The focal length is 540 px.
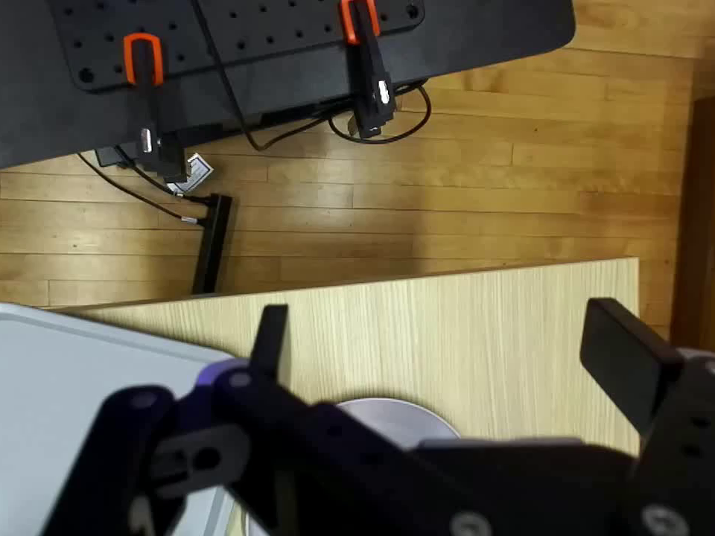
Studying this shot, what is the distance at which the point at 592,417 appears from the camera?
664 mm

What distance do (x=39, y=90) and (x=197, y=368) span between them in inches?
12.40

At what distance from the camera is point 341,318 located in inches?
22.98

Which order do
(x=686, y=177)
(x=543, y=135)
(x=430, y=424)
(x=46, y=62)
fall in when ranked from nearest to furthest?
(x=46, y=62), (x=430, y=424), (x=543, y=135), (x=686, y=177)

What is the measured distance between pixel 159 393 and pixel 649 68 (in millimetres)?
1618

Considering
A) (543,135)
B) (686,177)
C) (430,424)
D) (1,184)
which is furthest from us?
(686,177)

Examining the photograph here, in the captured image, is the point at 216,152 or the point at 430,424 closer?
the point at 430,424

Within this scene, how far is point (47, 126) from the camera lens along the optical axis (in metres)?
0.522

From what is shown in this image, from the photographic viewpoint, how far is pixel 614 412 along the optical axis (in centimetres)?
67.0

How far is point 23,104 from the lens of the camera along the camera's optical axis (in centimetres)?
51.5

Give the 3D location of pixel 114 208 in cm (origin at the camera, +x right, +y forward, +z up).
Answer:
(-54.5, 119.4, 13.2)

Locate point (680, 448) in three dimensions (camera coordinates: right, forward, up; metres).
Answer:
(0.049, 0.085, -0.027)

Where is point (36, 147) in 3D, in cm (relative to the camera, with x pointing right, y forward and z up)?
(-31.7, 52.3, 11.9)

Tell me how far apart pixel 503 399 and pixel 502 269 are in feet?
0.496

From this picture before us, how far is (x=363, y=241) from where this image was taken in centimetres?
132.6

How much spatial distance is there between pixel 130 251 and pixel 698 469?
1.268 meters

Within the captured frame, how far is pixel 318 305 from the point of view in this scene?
1.893 feet

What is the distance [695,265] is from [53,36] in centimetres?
150.1

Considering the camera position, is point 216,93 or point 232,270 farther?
point 232,270

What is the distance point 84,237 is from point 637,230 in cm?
137.8

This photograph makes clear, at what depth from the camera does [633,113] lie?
142.5 cm

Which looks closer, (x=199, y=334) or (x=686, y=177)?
(x=199, y=334)

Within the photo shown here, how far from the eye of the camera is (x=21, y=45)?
50.8 cm
